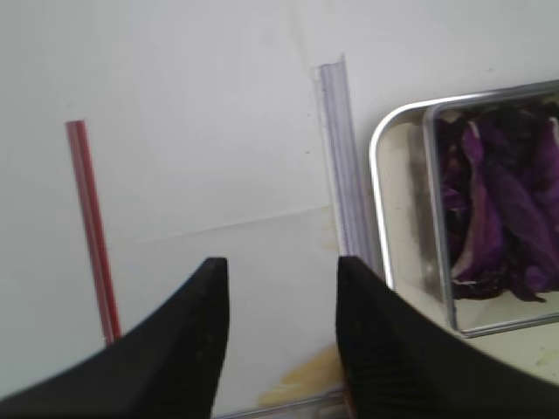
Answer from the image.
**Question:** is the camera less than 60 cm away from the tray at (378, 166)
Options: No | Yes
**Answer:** Yes

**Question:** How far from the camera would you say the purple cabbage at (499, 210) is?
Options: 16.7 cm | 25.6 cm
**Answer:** 25.6 cm

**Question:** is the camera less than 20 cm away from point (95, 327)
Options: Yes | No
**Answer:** No

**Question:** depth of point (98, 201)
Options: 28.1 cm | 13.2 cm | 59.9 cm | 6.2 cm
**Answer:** 28.1 cm

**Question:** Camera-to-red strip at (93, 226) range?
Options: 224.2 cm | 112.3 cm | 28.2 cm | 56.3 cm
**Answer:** 28.2 cm

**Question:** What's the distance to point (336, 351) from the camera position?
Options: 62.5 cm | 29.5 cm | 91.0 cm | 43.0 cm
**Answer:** 29.5 cm

